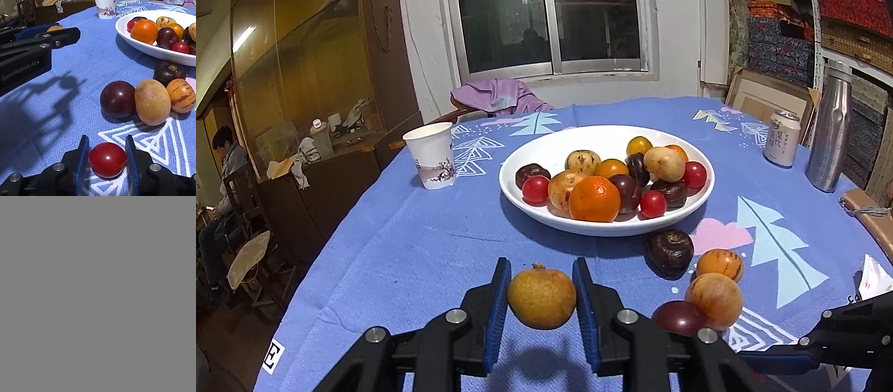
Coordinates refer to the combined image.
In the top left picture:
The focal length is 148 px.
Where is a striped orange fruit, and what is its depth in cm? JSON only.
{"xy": [181, 95], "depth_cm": 13.2}
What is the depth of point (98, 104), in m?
0.178
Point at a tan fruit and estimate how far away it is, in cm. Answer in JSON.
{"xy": [152, 105], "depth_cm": 12.4}
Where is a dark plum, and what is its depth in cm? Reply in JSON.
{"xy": [117, 98], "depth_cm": 13.7}
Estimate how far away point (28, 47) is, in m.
0.081
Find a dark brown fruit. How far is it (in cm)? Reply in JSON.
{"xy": [169, 74], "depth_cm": 17.2}
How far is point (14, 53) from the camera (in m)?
0.072
